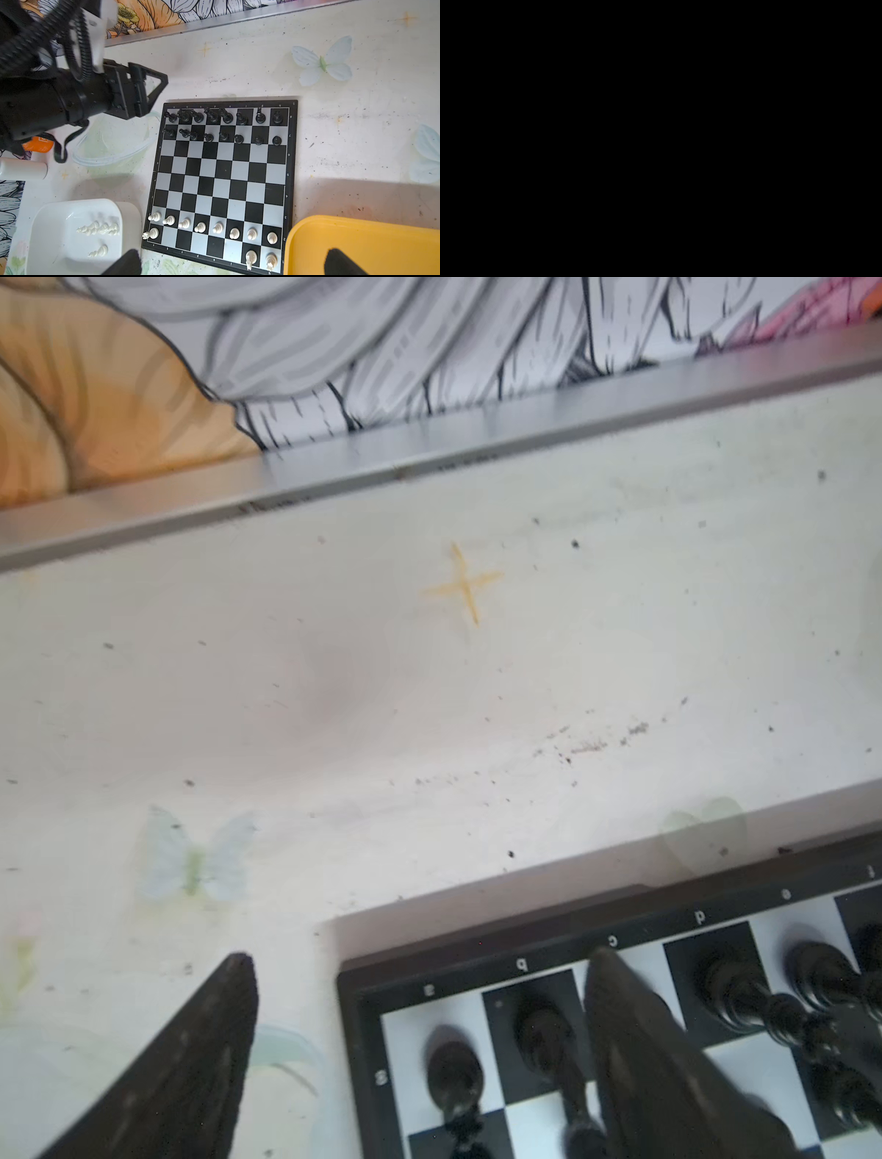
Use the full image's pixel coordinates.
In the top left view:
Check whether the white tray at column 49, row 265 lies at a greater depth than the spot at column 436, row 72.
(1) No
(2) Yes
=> (2)
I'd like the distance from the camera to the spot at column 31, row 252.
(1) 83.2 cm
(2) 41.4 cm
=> (2)
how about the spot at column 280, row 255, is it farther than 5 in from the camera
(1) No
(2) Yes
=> (2)
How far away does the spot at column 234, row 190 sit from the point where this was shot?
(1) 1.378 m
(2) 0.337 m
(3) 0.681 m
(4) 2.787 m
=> (2)
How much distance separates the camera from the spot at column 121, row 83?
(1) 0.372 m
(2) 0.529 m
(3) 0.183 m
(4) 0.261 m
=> (4)
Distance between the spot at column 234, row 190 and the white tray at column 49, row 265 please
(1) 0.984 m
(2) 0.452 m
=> (2)
